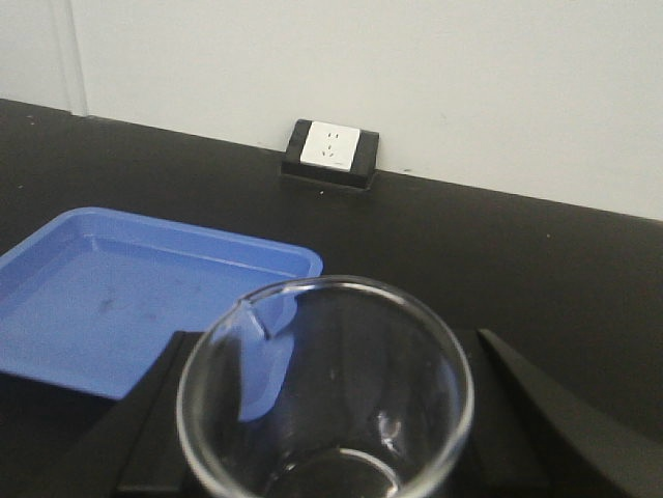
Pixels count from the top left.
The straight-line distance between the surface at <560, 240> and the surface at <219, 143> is 0.594 metres.
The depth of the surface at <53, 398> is 0.433 metres.
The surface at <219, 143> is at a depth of 0.934 metres.
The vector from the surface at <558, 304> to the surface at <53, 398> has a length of 0.545 metres.
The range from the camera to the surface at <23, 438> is 0.401 metres.
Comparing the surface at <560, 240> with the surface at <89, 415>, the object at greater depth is the surface at <560, 240>.
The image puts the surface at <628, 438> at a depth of 0.077 metres.
